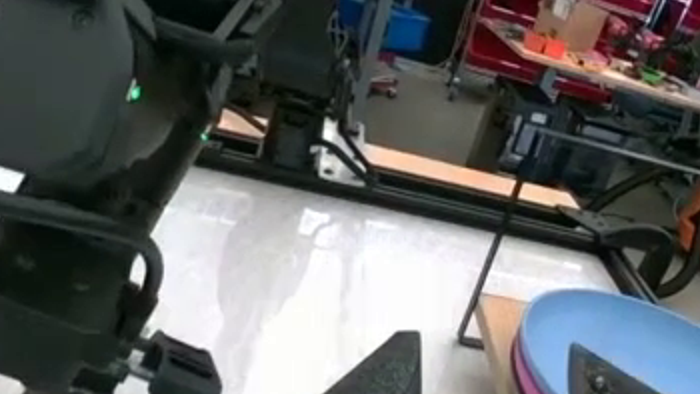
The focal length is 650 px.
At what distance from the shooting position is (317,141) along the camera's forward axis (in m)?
0.66

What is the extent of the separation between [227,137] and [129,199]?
0.41m

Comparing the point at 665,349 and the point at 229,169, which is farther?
the point at 229,169

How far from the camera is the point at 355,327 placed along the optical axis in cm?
47.1

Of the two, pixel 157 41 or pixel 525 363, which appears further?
pixel 525 363

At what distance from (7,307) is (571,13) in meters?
3.04

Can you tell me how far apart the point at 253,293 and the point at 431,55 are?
3.45 meters

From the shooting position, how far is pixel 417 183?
0.70 metres

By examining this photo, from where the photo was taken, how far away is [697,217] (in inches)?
105.18

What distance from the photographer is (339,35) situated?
620 mm

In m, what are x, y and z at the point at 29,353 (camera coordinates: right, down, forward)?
(-0.112, 0.055, 0.238)

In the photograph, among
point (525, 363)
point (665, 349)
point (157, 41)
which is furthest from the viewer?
point (665, 349)

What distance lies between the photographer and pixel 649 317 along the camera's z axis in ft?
1.33

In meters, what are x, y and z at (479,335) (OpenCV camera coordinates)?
(0.101, 0.108, 0.492)

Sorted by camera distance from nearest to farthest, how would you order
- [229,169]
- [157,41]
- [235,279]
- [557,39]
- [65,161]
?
[65,161] < [157,41] < [235,279] < [229,169] < [557,39]

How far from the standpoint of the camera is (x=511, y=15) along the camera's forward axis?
3.44 metres

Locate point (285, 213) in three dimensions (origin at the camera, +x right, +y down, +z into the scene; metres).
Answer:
(-0.057, 0.015, 0.601)

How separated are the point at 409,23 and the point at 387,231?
10.195ft

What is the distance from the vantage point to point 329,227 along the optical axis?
23.49 inches

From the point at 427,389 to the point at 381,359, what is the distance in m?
0.35

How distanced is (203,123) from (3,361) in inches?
4.82

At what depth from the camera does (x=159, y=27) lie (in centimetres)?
23.9
